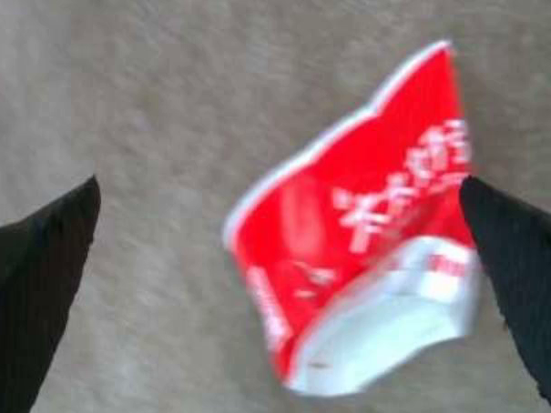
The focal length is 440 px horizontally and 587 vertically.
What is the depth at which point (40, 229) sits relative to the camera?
9.3cm

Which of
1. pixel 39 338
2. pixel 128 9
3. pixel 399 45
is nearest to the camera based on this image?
pixel 39 338

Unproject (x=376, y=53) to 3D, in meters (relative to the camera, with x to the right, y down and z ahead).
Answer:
(0.063, -0.072, 0.282)

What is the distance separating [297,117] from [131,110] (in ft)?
0.497

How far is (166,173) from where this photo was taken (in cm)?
34.9

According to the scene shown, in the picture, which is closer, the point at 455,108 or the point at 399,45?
the point at 455,108

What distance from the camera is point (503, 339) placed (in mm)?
249

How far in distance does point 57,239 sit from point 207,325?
23.8 centimetres

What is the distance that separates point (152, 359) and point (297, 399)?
0.124 m

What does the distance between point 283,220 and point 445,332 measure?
3.79 inches

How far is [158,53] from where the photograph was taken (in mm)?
356

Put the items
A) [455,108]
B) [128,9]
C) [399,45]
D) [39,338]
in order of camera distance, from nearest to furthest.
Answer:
[39,338]
[455,108]
[399,45]
[128,9]

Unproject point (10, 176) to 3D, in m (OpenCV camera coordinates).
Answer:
(-0.271, -0.023, 0.433)

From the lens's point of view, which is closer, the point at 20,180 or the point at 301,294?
the point at 301,294

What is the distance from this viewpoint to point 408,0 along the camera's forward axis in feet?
0.899

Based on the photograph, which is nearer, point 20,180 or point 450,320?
point 450,320

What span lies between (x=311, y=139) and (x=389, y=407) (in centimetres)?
13.4

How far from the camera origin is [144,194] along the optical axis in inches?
14.08

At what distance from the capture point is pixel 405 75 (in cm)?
24.0

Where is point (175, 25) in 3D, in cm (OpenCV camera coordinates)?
(-8.1, -10.9, 34.9)

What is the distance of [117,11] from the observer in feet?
1.234

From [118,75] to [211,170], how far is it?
0.385 feet

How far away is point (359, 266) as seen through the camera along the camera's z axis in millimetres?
228
